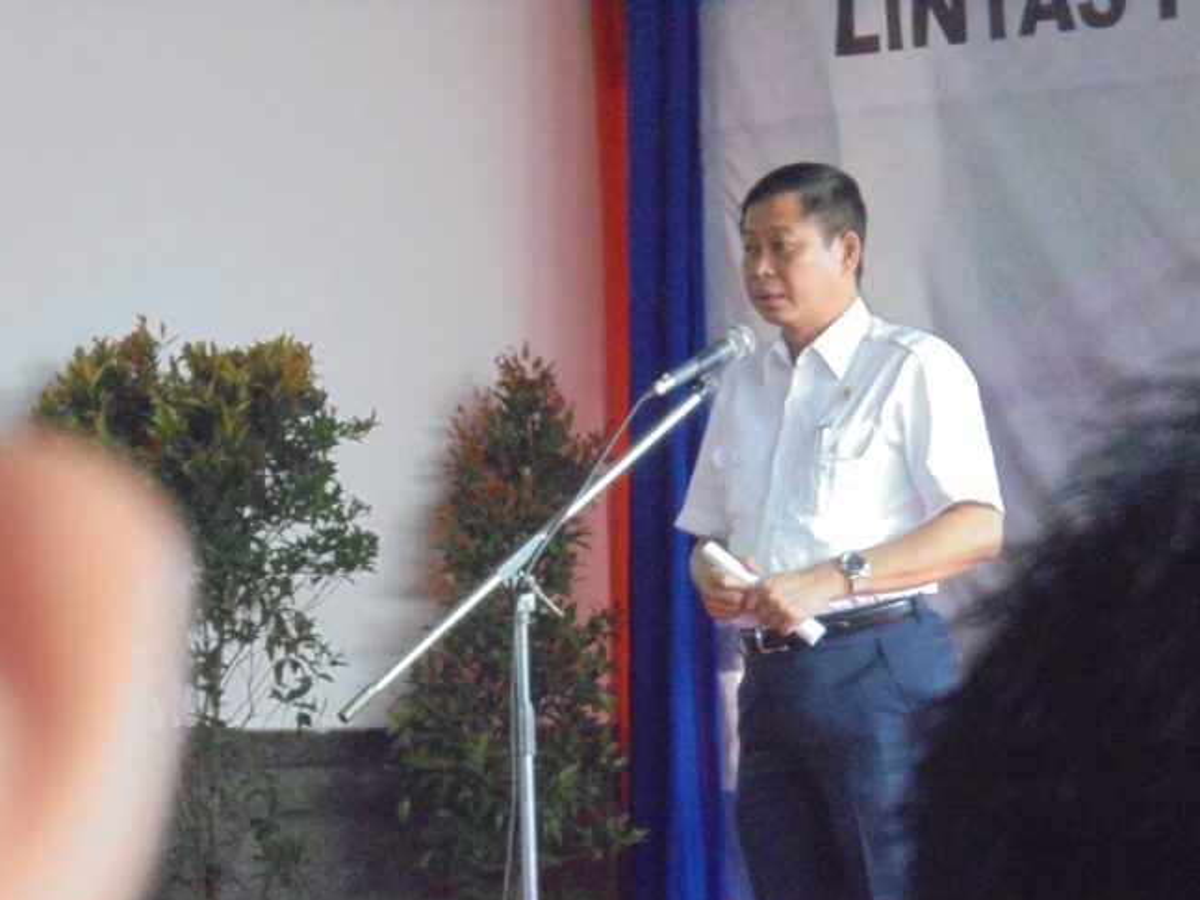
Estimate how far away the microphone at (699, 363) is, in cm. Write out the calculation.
Edge pixels: (648, 393), (753, 333)
True span across the line of sight ~ 18.2 cm
Span in pixels = sqrt((753 - 648)**2 + (393 - 333)**2) = 121 px
Focal length ~ 6400 px
Distance = focal length * true span / span in pixels = 6400 * 18.2 / 121 = 962.6 cm
